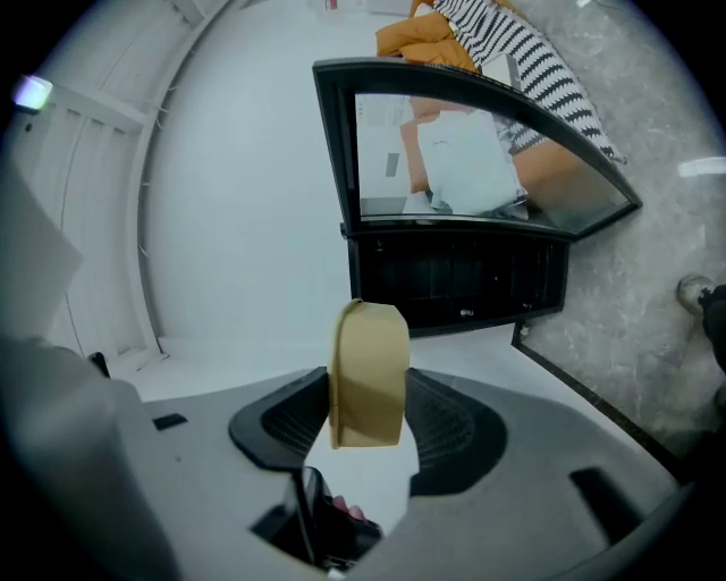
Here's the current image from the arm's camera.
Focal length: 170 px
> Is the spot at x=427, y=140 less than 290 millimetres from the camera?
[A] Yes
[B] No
[B] No
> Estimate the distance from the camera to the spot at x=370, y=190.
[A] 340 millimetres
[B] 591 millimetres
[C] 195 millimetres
[A] 340 millimetres
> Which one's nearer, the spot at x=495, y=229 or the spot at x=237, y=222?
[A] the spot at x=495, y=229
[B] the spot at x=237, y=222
[A] the spot at x=495, y=229
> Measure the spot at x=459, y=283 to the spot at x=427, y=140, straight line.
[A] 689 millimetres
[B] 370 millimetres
[A] 689 millimetres
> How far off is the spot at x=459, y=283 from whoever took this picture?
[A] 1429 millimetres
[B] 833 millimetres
[B] 833 millimetres
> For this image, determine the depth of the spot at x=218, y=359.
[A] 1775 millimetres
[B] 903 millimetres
[B] 903 millimetres
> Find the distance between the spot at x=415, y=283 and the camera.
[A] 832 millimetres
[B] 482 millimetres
[A] 832 millimetres
